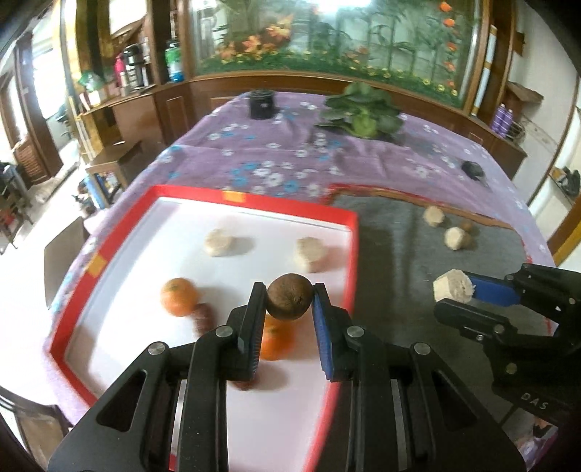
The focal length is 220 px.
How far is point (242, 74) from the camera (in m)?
1.011
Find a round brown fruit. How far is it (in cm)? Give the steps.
Pixel: (289, 295)
Edges: (289, 273), (289, 320)
Apparent span = 320 - 273 = 47 px
Physical span ≈ 2.4 cm
Distance = focal length * physical span / apparent span = 220 * 2.4 / 47 = 11.2 cm
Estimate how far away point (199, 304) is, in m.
0.167
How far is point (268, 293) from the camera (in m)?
0.109
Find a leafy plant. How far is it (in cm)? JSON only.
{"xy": [364, 110], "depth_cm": 36.0}
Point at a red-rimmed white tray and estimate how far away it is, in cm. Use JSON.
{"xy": [113, 313], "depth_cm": 16.5}
